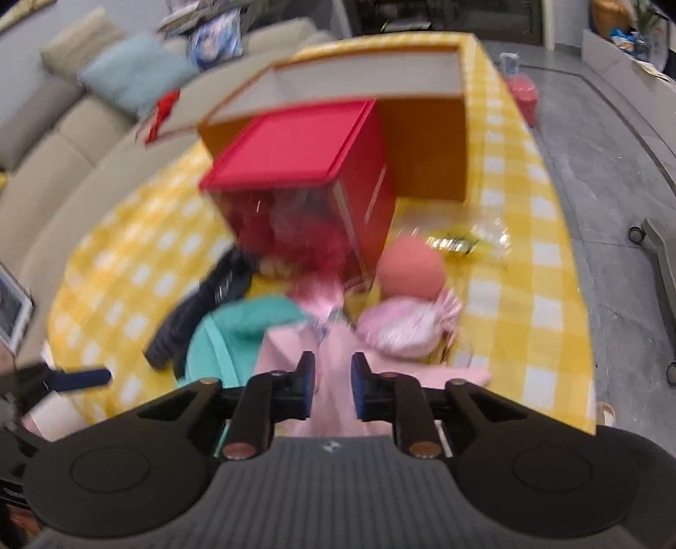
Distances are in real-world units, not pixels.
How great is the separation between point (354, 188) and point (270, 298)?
96mm

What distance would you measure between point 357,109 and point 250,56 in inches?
50.65

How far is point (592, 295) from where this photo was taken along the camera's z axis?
56.3cm

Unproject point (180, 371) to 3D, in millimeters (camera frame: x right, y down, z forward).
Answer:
(-123, 70, 227)

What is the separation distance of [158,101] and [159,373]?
1.043 metres

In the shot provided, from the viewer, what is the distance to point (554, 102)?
103.9cm

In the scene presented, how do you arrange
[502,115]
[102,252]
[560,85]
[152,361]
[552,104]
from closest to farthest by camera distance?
[152,361] → [502,115] → [102,252] → [552,104] → [560,85]

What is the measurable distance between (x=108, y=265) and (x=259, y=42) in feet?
4.152

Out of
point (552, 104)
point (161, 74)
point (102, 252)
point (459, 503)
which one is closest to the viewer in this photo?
point (459, 503)

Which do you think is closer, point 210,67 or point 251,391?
point 251,391

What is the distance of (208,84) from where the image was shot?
0.896m

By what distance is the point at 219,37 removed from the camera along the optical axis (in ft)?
3.388

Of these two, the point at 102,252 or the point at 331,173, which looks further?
the point at 102,252

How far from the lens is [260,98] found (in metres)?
0.399

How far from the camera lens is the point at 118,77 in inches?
31.74

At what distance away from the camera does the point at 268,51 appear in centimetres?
107.4

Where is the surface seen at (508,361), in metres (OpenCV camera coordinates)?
(0.123, 0.054, 0.194)

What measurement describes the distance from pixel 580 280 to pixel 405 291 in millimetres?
671

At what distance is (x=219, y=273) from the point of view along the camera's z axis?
0.279 metres

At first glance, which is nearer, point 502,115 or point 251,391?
point 251,391

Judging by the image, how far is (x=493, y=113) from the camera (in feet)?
1.223

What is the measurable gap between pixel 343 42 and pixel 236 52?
1.864ft

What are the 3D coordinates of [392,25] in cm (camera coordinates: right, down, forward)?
(46.6, -205.0, 184.1)
